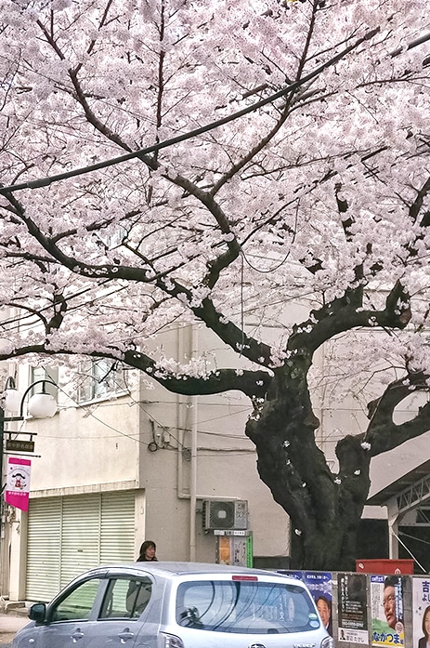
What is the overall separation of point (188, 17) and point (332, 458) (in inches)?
549

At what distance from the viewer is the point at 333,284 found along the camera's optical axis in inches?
625

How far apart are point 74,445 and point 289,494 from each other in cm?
1124

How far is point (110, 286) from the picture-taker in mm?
20895

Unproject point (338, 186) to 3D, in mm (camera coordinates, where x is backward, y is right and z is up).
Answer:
(-14740, 1680, 1860)

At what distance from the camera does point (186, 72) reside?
12097 mm

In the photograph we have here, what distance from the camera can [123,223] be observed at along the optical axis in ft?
52.0

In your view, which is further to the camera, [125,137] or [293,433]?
[293,433]

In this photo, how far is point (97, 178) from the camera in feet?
46.0

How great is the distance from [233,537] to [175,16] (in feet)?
44.2

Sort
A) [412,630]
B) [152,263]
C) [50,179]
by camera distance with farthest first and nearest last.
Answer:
[152,263], [412,630], [50,179]

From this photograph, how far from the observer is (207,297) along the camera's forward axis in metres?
14.6

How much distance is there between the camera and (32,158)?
13.1 metres

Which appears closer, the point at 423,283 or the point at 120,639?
the point at 120,639

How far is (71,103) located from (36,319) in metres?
13.3

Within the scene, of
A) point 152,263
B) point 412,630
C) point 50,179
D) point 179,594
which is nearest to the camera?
point 179,594

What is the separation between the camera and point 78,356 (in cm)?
1946

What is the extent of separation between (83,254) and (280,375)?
326cm

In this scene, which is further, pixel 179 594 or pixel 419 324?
pixel 419 324

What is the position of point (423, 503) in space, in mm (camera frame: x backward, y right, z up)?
(-20578, 4069, -3485)

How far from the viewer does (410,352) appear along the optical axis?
53.7 feet

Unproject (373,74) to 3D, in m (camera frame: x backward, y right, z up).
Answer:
(-11.47, 1.67, 2.60)

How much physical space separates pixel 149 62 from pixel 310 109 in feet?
6.38
